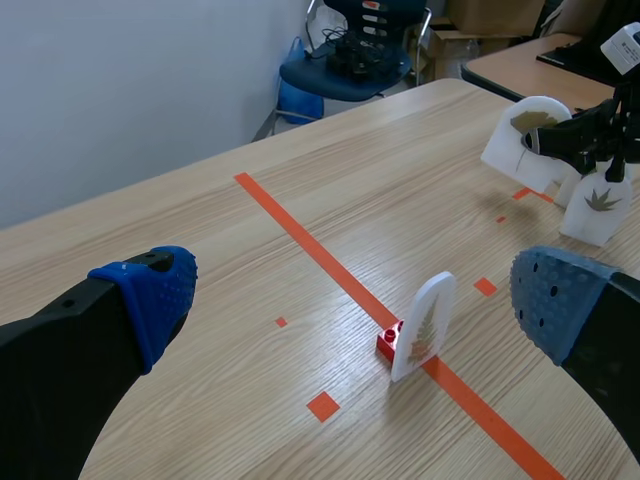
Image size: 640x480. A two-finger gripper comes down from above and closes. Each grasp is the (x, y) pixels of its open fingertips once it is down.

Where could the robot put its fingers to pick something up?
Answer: [[395, 322], [463, 298]]

